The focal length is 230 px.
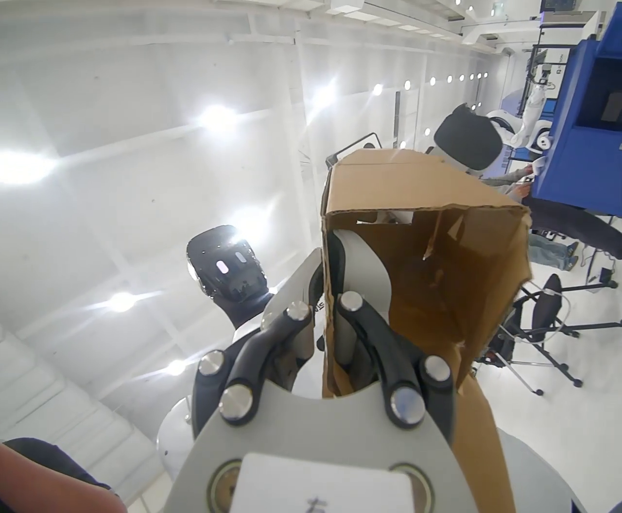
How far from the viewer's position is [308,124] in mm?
4109

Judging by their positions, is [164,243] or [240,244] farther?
[164,243]

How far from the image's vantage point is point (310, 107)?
4.061 metres

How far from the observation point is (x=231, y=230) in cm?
61.8

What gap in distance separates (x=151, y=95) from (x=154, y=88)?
0.104 meters

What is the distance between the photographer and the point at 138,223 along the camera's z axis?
9.572 ft

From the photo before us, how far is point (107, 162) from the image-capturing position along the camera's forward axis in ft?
8.543

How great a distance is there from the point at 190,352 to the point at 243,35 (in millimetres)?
4894

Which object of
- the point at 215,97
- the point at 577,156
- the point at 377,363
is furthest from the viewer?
the point at 215,97

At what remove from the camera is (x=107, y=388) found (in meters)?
2.801

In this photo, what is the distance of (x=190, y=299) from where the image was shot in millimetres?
3483

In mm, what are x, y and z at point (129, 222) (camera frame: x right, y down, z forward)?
(-2526, -273, 2859)

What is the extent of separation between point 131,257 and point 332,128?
3914 mm

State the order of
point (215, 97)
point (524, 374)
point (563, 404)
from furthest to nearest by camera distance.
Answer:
point (215, 97) → point (524, 374) → point (563, 404)

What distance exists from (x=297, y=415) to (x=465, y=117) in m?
0.258

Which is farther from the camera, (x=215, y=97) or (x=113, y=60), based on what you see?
(x=215, y=97)

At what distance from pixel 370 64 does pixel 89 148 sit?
4922 millimetres

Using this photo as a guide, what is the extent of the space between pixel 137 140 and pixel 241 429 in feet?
12.316

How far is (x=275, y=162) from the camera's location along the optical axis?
3.933 m

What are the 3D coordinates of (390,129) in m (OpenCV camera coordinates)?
(1.531, -2.559, 5.257)

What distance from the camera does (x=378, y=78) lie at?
4758 millimetres

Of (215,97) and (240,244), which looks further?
(215,97)

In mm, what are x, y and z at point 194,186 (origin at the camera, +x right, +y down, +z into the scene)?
(-1843, -820, 3243)
